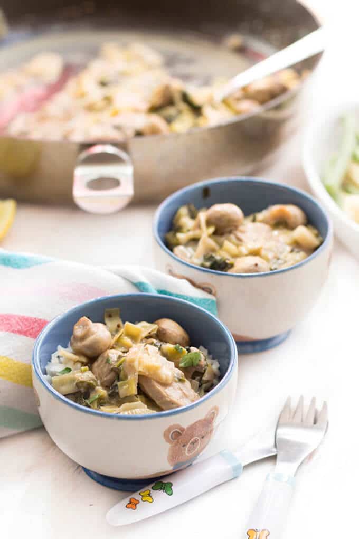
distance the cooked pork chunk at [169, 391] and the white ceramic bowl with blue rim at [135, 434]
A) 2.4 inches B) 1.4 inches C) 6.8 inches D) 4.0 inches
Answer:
B
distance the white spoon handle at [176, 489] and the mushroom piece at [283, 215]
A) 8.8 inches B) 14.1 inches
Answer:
A
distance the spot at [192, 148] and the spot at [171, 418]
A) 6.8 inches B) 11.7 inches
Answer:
B
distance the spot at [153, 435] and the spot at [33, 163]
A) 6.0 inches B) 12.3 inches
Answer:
B
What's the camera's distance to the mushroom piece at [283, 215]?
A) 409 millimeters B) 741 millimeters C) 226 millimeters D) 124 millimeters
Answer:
B
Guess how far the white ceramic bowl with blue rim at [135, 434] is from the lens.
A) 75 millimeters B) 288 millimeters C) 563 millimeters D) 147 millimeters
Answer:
C
